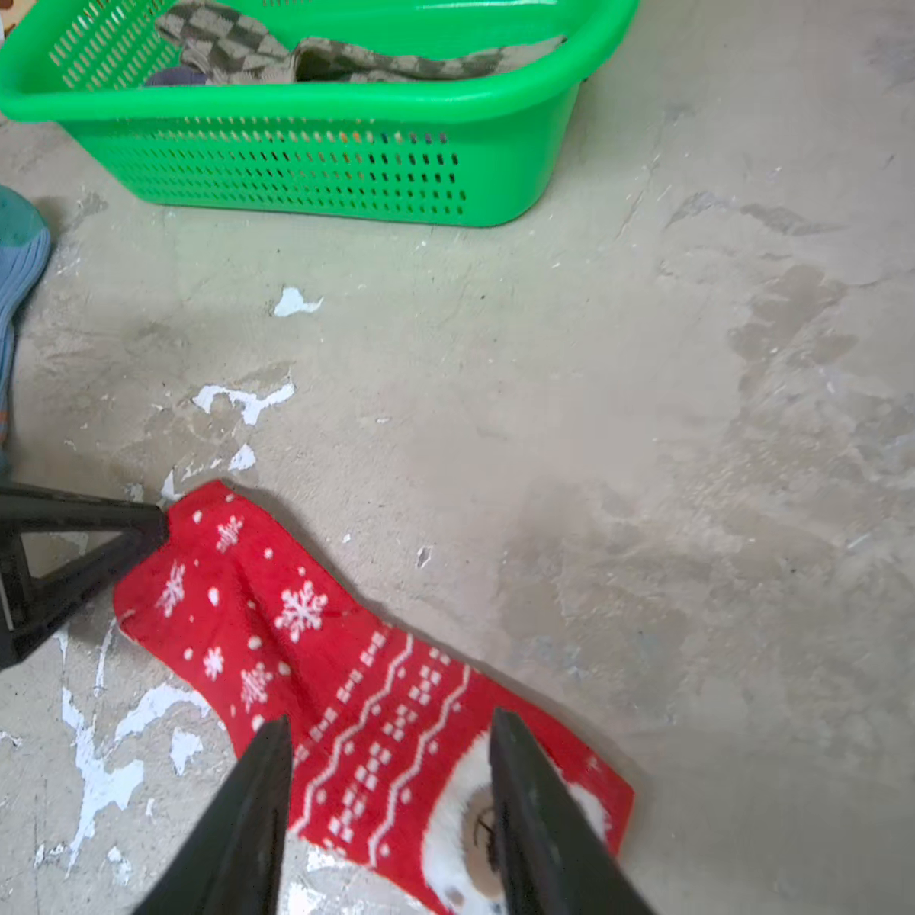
The forward distance from the fingertips along the gripper's axis to the red sock at column 329, row 658 is 91 mm.
Lining my fingers up with the red sock at column 329, row 658 takes a sideways move of 24 mm left.
